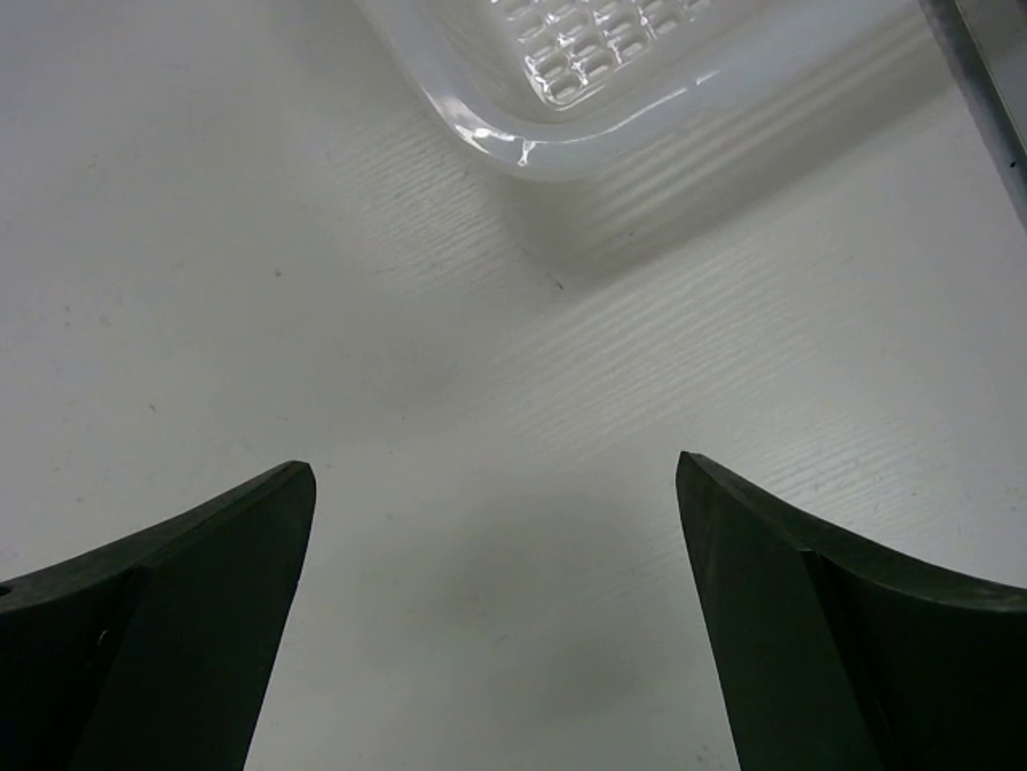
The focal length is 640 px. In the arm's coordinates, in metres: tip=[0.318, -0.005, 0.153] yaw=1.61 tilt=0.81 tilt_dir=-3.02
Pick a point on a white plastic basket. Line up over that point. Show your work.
White plastic basket: pixel (530, 148)
Where the gripper would land: (531, 413)
Gap right in the picture ≈ 0.008 m
Gap up in the picture ≈ 0.080 m
Picture right, in the arm's axes = (cos(yaw), sin(yaw)) = (cos(1.61), sin(1.61)) = (-0.039, 0.999)
Picture up, in the arm's axes = (-sin(yaw), cos(yaw)) = (-0.999, -0.039)
Move = gap right × picture right + gap up × picture up = 0.008 × (-0.039, 0.999) + 0.080 × (-0.999, -0.039) = (-0.080, 0.005) m
New position = tip + move = (0.318, -0.005) + (-0.080, 0.005) = (0.238, 0.000) m
Length of the move = √((-0.080)² + 0.005²) = 0.080 m
Already lined up (within 0.02 m)? 0.080 ≥ 0.02, so no
